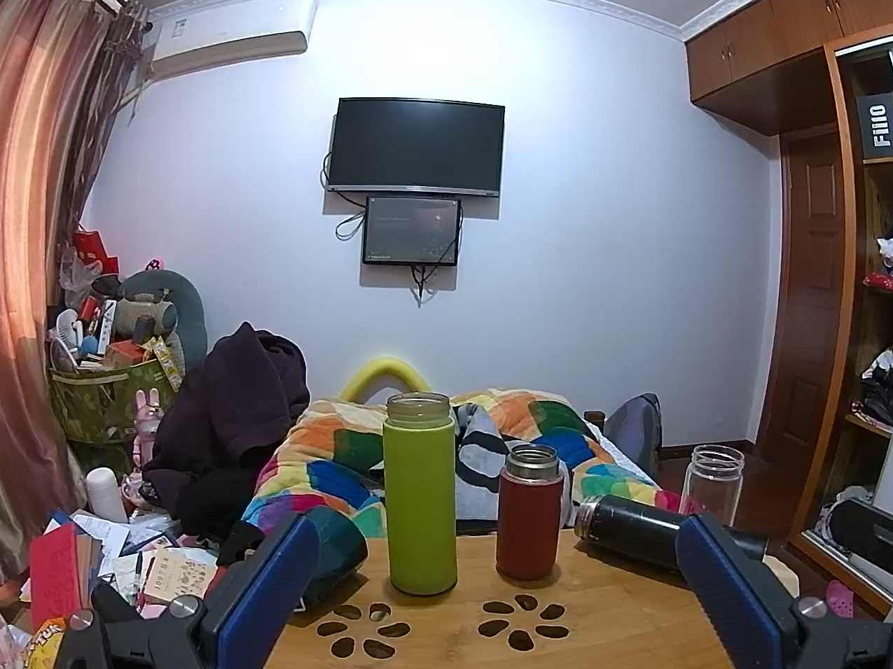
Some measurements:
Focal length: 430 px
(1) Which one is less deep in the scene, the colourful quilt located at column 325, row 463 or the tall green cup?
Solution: The tall green cup
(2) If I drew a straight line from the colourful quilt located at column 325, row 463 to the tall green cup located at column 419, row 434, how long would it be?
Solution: Approx. 583 mm
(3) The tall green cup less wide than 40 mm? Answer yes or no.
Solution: No
